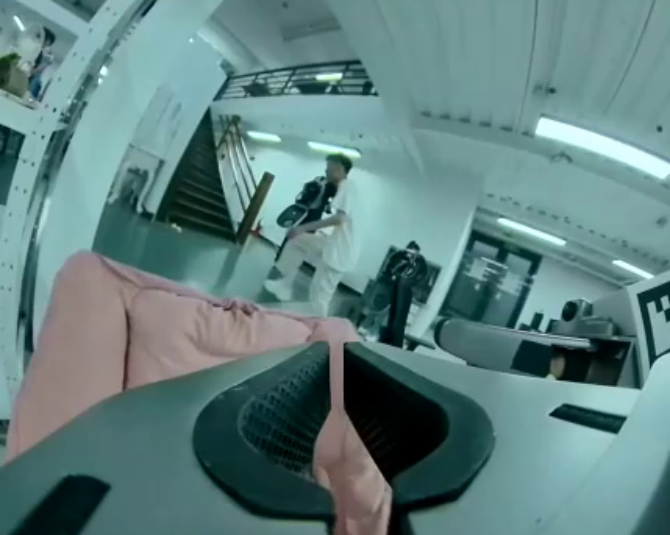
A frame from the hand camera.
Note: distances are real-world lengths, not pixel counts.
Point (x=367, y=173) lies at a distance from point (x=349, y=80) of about 1.71 m.
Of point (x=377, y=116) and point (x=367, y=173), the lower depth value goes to point (x=377, y=116).
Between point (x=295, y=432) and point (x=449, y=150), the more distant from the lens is point (x=449, y=150).
